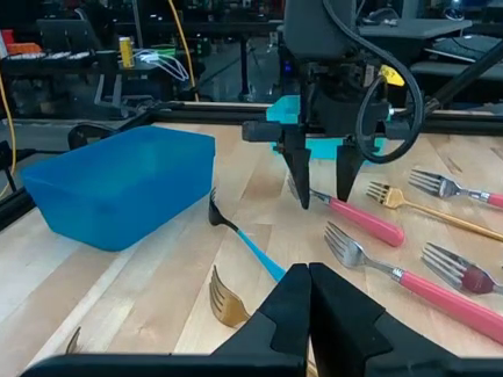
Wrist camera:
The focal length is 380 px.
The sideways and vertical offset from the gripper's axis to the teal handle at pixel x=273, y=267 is 0.8 cm left and 10.8 cm down.
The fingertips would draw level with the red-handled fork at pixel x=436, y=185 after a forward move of 36.8 cm.
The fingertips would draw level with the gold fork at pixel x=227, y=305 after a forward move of 15.8 cm.
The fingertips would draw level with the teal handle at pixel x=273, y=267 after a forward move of 20.9 cm.
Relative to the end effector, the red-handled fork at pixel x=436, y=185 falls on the right.
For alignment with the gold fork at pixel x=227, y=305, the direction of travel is left.
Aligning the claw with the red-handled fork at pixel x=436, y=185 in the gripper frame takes 20.0 cm right and 7.5 cm down.
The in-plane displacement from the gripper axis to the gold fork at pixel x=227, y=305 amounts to 4.5 cm left and 11.6 cm down.
